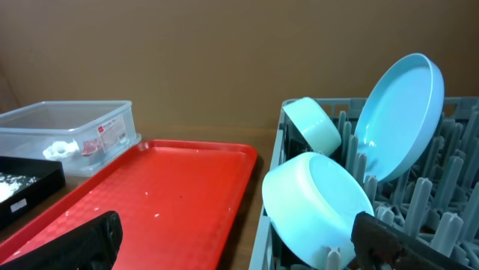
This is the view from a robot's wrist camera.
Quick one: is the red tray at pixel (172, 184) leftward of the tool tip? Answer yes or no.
yes
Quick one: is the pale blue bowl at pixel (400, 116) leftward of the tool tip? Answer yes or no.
no
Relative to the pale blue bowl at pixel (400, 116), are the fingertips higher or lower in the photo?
lower
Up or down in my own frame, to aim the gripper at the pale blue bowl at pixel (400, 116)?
down
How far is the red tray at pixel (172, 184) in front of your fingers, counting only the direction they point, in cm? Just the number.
29.3
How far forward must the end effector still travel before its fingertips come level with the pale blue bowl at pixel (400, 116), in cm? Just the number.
25.6
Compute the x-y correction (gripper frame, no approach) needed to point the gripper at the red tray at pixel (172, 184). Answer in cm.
left 12.0; down 19.6
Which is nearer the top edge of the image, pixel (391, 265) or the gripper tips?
the gripper tips
